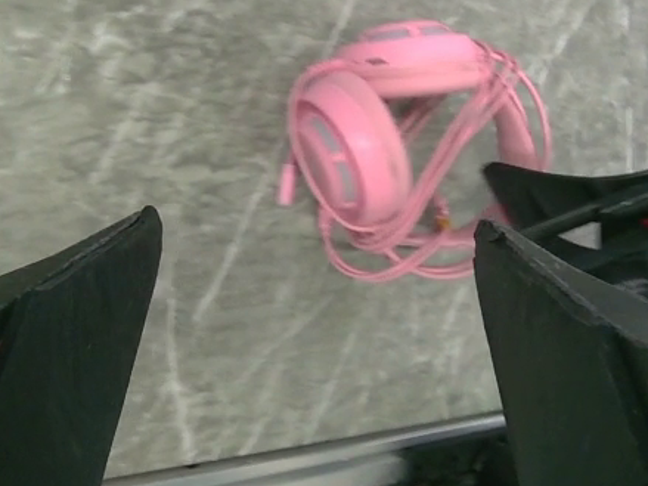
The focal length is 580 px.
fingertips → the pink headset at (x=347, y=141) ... 0.210 meters
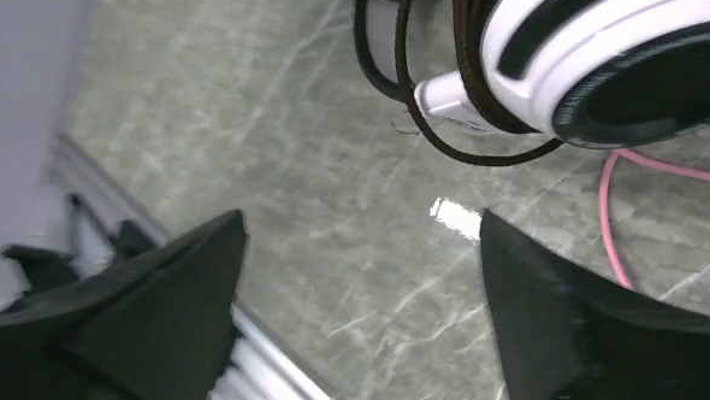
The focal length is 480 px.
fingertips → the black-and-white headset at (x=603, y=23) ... 0.089 meters
